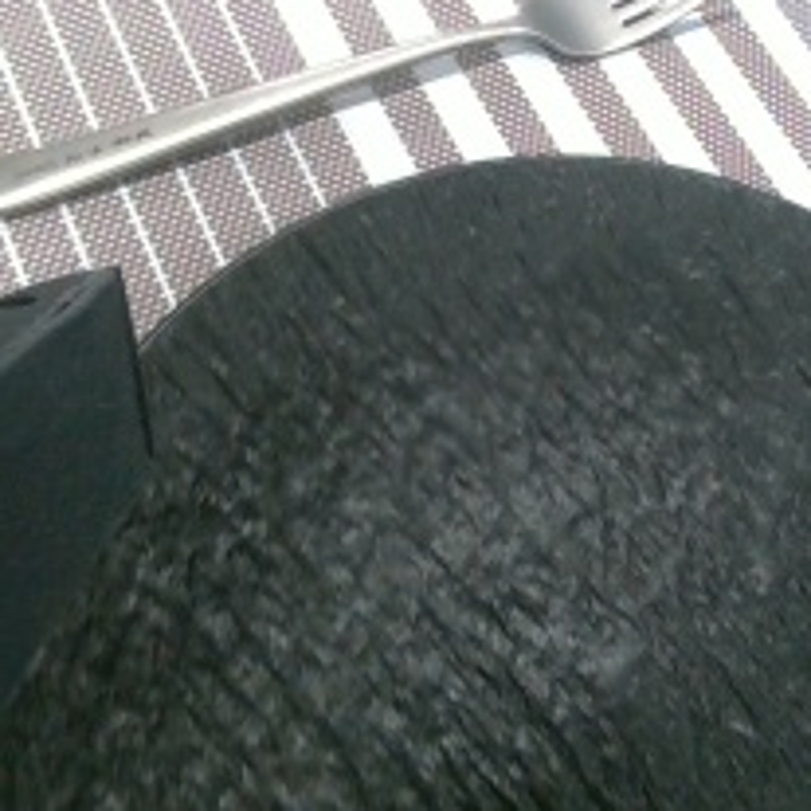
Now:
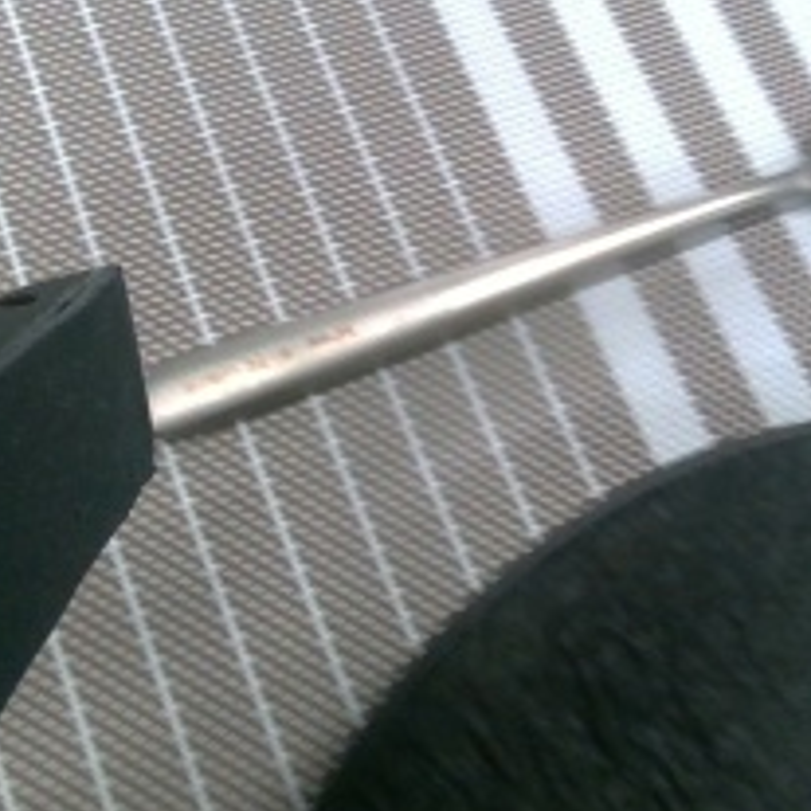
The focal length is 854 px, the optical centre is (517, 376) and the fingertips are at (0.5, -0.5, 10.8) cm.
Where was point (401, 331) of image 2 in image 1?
[192, 136]
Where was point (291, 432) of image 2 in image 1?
[103, 212]
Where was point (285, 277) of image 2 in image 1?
[96, 92]
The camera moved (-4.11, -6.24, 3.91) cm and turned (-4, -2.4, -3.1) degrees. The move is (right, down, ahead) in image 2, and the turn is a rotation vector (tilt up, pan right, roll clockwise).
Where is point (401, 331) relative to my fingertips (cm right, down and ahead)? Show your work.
Match in image 1: (192, 136)
Lens distortion: small
Corrected for the turn = (192, 136) rotated by (4, 2.4, 3.1) degrees = (240, 58)
Parallax in y = 58 - 331 = -273 px
Pixels from centre = 58 - 376 = -318 px
Depth = (focal length * move down - pixels from centre * move ahead) / parallax = (854 * (-6.24) - (-318) * 3.91) / (-273) = (-5328.96 - (-1243.38)) / (-273) = -4085.58 / (-273) = 15.0 cm
Right of the camera = (x - centre x) * depth / focal length = (401 - 517) * 15.0 / 854 = -2.0 cm
Down from the camera = (y - centre y) * depth / focal length = (331 - 376) * 15.0 / 854 = -0.8 cm
Offset = (right, down, depth) - fingertips = (-2.0, -0.8, 15.0) - (0.5, -0.5, 10.8) = (-2.5, -0.3, 4.2) cm
Between the fingers? no
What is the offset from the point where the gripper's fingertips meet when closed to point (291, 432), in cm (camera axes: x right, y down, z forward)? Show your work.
Match in image 1: (103, 212)
Lens distortion: small
Corrected for the turn = (103, 212) rotated by (4, 2.4, 3.1) degrees = (151, 132)
Parallax in y = 132 - 432 = -300 px
Pixels from centre = 132 - 376 = -244 px
Depth = (focal length * move down - pixels from centre * move ahead) / parallax = (854 * (-6.24) - (-244) * 3.91) / (-300) = (-5328.96 - (-954.04)) / (-300) = -4374.92 / (-300) = 14.6 cm
Right of the camera = (x - centre x) * depth / focal length = (291 - 517) * 14.6 / 854 = -3.9 cm
Down from the camera = (y - centre y) * depth / focal length = (432 - 376) * 14.6 / 854 = 1.0 cm
Offset = (right, down, depth) - fingertips = (-3.9, 1.0, 14.6) - (0.5, -0.5, 10.8) = (-4.4, 1.5, 3.8) cm
Between the fingers? no
